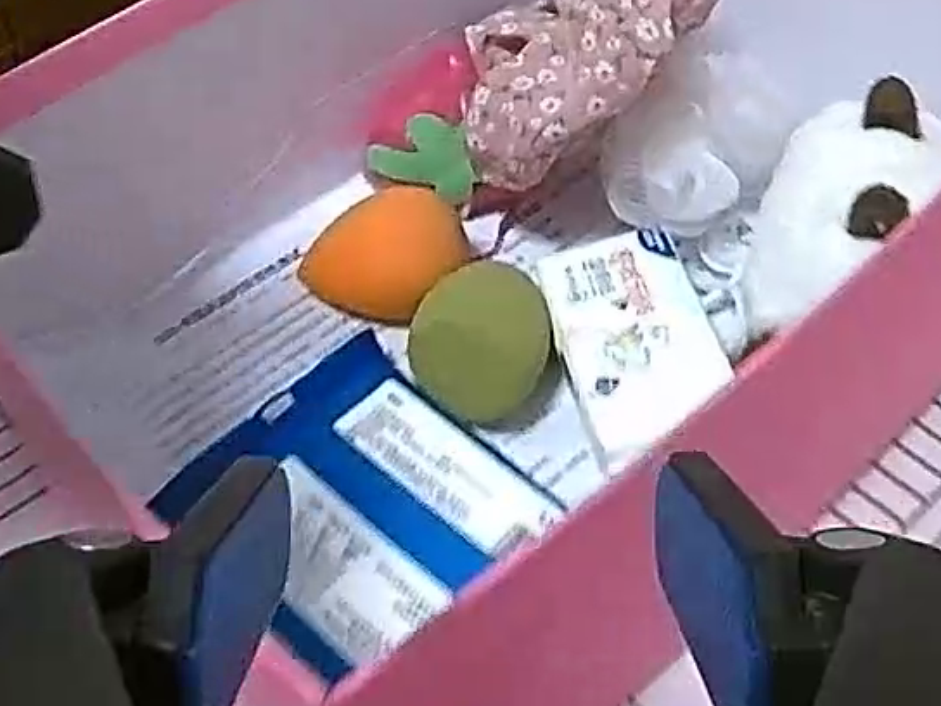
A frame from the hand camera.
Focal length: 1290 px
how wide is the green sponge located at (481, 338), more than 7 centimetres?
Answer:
No.
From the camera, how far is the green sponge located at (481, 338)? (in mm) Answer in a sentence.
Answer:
The green sponge located at (481, 338) has a depth from the camera of 354 millimetres.
